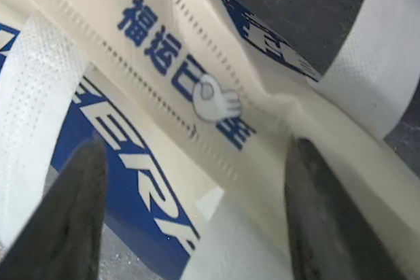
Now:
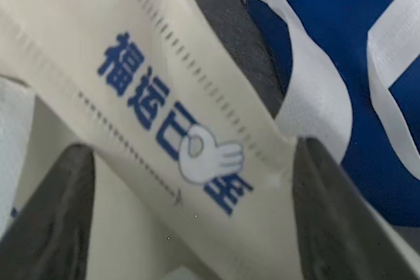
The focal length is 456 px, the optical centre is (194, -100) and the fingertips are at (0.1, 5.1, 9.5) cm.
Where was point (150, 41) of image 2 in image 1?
[162, 5]
